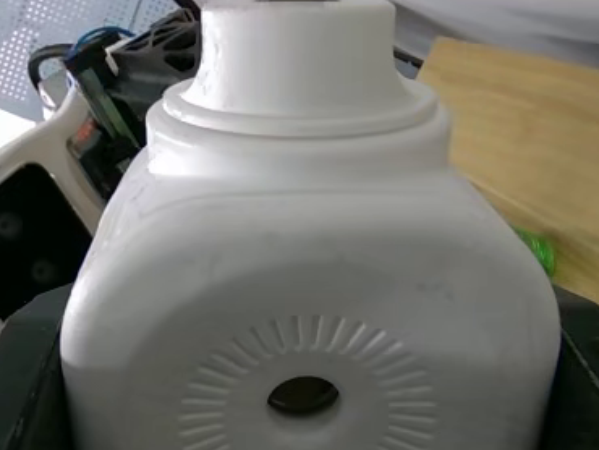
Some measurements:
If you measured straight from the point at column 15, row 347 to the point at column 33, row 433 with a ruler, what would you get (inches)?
0.6 inches
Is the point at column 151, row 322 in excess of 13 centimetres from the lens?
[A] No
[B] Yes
A
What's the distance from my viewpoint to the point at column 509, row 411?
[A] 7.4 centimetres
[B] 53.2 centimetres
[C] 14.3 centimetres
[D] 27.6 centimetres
A
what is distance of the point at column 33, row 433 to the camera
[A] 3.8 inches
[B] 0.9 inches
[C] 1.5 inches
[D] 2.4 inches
D
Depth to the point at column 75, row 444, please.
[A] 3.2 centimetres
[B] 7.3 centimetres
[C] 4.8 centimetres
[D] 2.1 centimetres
B
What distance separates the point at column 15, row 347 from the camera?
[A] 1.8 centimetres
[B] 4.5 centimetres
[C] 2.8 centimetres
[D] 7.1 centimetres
D
